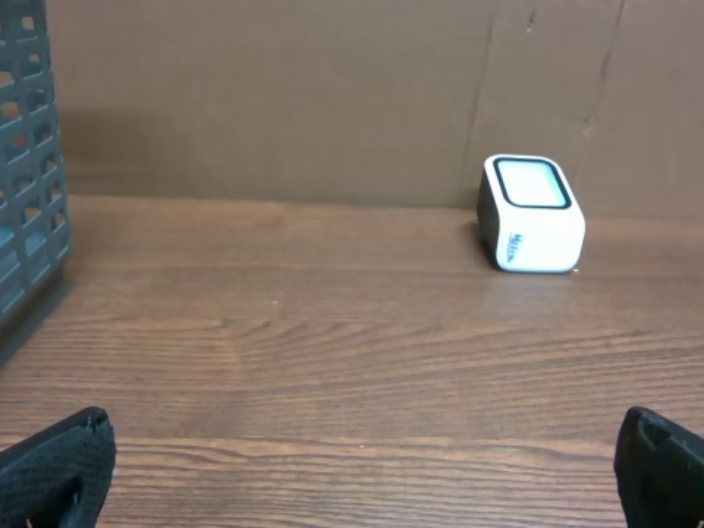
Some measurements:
- point column 657, row 204 z-depth (cm): 64
- point column 580, row 103-point column 211, row 329 closer to camera: point column 211, row 329
- point column 231, row 122 depth (from camera) (cm): 58
